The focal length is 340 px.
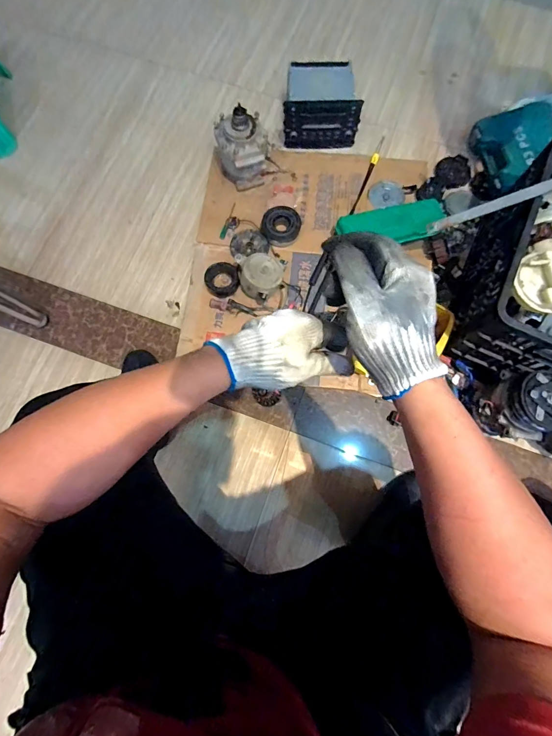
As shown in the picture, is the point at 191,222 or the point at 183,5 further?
the point at 183,5

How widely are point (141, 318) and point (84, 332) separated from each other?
150mm

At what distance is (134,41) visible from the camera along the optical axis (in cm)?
120.5

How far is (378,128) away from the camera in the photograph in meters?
1.062

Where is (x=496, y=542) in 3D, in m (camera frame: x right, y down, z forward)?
(0.160, 0.127, 0.248)

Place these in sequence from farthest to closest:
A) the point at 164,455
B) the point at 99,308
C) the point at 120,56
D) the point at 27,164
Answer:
the point at 120,56 → the point at 27,164 → the point at 99,308 → the point at 164,455

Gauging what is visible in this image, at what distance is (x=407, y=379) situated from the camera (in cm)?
26.3

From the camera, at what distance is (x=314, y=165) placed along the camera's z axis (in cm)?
102.0

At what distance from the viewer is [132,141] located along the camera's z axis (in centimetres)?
107.0

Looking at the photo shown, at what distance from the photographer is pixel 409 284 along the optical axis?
256 mm

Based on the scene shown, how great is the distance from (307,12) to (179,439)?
1.523m

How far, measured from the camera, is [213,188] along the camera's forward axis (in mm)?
1007

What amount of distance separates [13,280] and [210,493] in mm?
764

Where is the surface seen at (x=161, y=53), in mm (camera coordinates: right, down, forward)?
(-398, -1091, 1192)

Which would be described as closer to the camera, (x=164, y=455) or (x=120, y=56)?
(x=164, y=455)

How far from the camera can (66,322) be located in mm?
908

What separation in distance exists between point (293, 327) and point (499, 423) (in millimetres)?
609

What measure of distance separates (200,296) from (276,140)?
57.7 centimetres

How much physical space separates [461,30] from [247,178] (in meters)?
0.968

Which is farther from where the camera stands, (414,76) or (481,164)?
(414,76)

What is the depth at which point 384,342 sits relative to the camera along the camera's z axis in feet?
0.858

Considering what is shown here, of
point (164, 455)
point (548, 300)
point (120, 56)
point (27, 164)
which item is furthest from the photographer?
point (120, 56)

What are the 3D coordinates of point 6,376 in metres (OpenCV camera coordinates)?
(-0.676, 0.020, 0.869)
